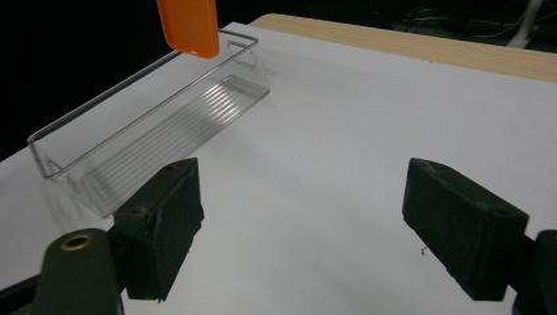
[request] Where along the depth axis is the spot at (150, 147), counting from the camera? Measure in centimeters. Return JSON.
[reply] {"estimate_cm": 35.7}
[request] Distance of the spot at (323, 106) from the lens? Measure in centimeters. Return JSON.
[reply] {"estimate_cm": 33.9}
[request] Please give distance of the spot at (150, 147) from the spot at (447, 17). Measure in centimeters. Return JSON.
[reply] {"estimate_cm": 184.8}
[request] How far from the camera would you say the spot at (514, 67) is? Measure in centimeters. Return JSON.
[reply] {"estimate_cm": 34.4}
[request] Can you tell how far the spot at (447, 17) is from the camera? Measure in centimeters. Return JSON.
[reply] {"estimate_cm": 160.0}
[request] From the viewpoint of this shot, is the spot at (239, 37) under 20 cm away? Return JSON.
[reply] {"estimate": false}
